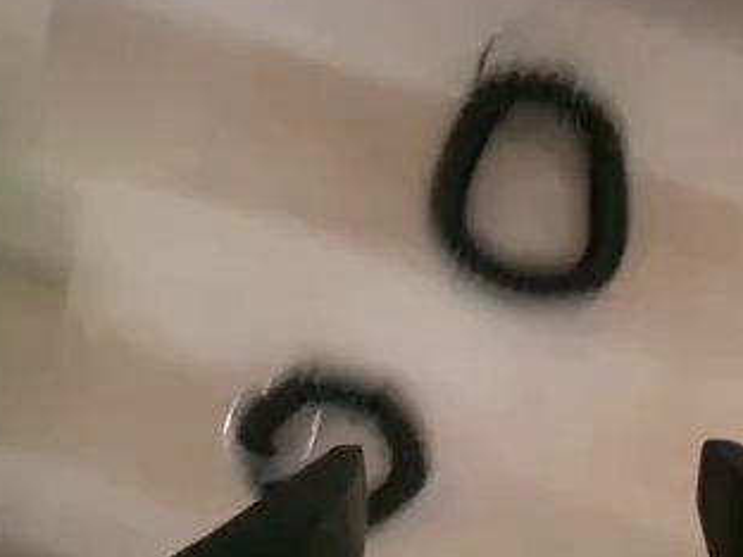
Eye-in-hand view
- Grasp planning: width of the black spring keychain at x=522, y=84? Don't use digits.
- Two inches.
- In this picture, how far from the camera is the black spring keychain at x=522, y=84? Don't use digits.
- Seven inches.
